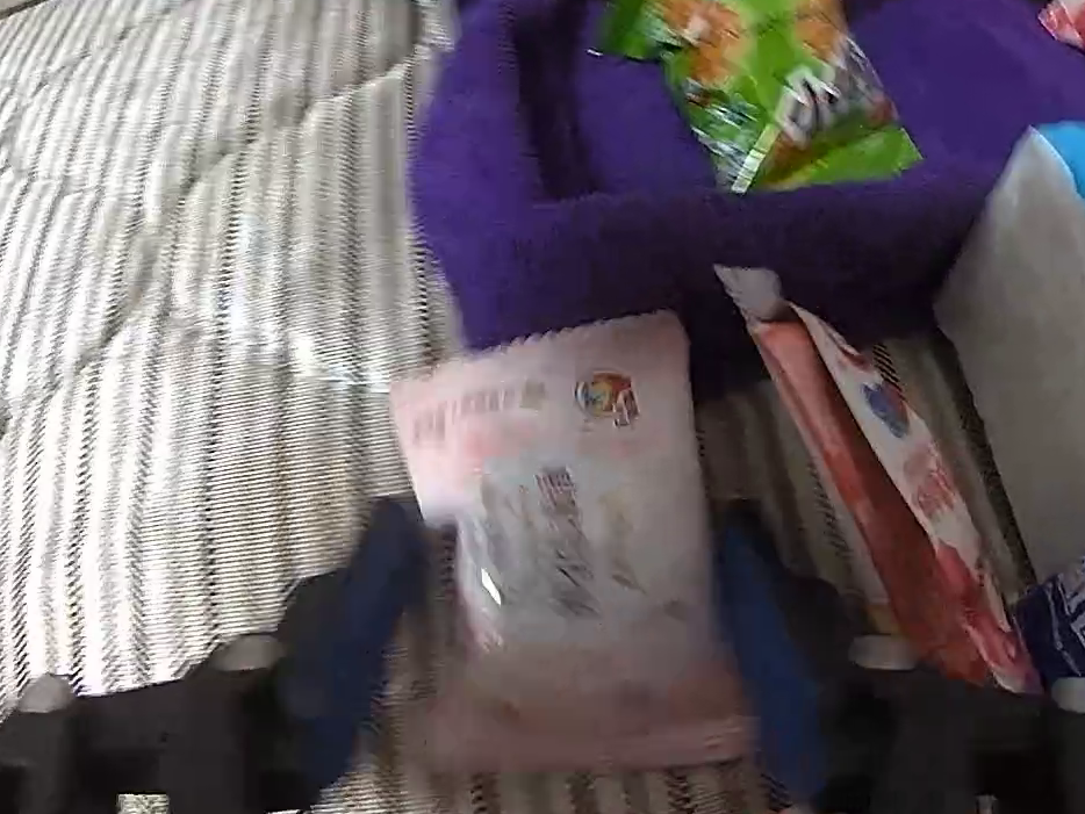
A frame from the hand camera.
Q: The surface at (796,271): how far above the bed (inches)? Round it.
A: 1 inch.
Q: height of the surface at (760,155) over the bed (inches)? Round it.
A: 1 inch.
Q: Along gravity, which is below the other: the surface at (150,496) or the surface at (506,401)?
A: The surface at (150,496).
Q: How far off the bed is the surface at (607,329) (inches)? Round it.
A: 1 inch.
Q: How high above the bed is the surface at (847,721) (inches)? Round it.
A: 2 inches.
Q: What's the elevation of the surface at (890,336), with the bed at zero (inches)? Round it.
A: 0 inches.
